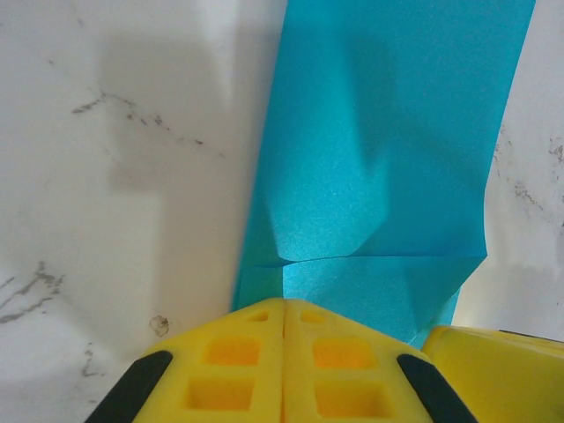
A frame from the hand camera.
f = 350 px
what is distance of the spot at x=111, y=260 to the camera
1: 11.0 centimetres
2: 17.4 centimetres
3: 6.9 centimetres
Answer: 3
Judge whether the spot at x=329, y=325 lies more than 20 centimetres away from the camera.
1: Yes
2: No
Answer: 2
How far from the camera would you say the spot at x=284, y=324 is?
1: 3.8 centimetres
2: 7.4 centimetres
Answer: 2
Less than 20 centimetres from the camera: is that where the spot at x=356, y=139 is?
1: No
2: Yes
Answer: 2
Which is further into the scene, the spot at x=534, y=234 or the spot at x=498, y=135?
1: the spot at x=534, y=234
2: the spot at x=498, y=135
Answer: 1
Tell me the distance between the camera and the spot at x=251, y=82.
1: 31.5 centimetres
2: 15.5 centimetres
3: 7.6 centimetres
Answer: 3
